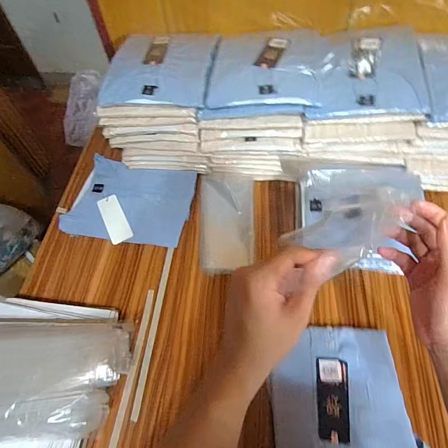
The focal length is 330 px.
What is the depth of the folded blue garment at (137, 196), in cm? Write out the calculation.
Endpoints: (60, 216), (179, 238)
Physical size ≈ 28.0 cm
Size in the image = √((179 − 60)² + (238 − 216)²) = 121 px
Distance from the camera = focal length × physical size ÷ size in the image = 330 × 28.0 ÷ 121 = 76.4 cm
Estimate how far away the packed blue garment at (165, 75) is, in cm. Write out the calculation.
Endpoints: (98, 106), (218, 37)
Physical size ≈ 28.8 cm
Size in the image = √((218 − 98)² + (106 − 37)²) = 138 px
Distance from the camera = focal length × physical size ÷ size in the image = 330 × 28.8 ÷ 138 = 68.9 cm
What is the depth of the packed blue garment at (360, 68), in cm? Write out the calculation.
Endpoints: (305, 112), (430, 111)
Physical size ≈ 24.5 cm
Size in the image = √((430 − 305)² + (112 − 111)²) = 125 px
Distance from the camera = focal length × physical size ÷ size in the image = 330 × 24.5 ÷ 125 = 64.7 cm
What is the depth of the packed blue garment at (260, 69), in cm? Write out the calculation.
Endpoints: (216, 54), (330, 51)
Physical size ≈ 23.0 cm
Size in the image = √((330 − 216)² + (54 − 51)²) = 114 px
Distance from the camera = focal length × physical size ÷ size in the image = 330 × 23.0 ÷ 114 = 66.6 cm
